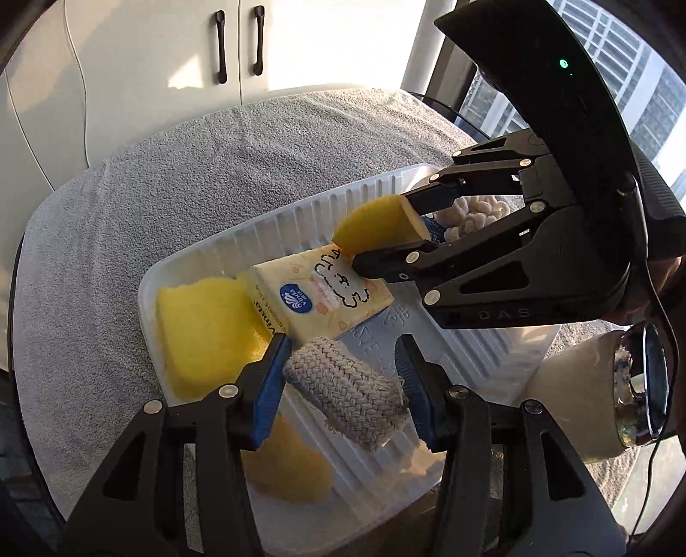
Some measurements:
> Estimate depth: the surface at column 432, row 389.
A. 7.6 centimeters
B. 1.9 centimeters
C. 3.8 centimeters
A.
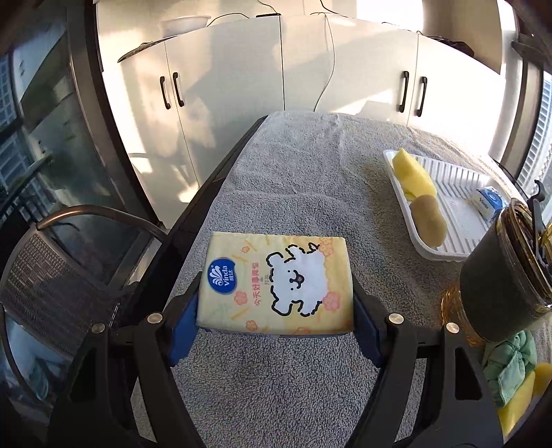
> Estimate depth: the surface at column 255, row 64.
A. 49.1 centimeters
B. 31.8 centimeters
A.
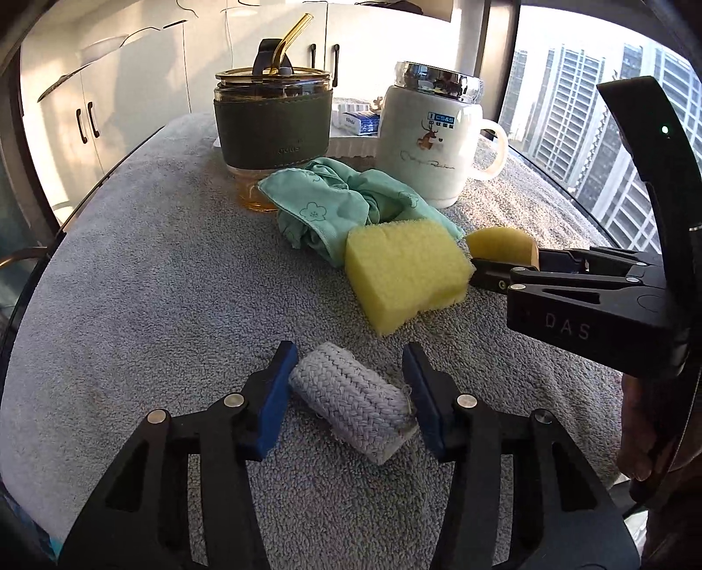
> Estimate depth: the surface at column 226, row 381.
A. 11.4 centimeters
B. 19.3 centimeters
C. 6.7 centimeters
A.
